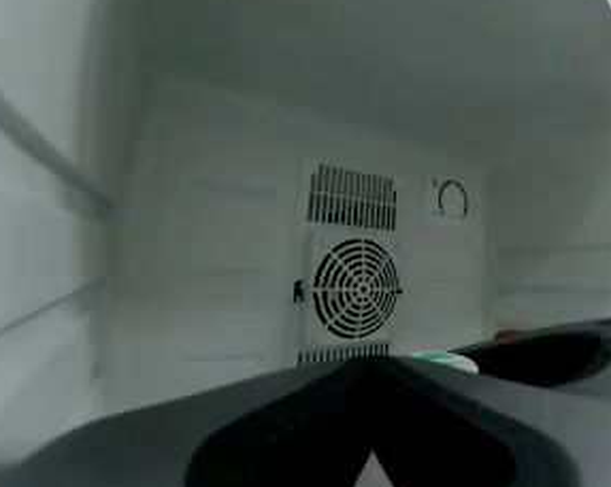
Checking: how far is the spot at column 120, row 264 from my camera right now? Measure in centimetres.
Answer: The depth is 19.1 centimeters.
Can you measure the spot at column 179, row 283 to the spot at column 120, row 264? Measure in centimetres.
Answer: approx 3.9 centimeters
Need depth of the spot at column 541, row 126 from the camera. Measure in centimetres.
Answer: Its depth is about 21.3 centimeters.
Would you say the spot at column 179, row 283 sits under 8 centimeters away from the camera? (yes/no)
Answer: no
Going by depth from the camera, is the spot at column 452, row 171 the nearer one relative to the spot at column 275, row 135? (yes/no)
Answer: no
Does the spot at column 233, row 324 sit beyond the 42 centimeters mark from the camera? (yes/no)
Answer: no
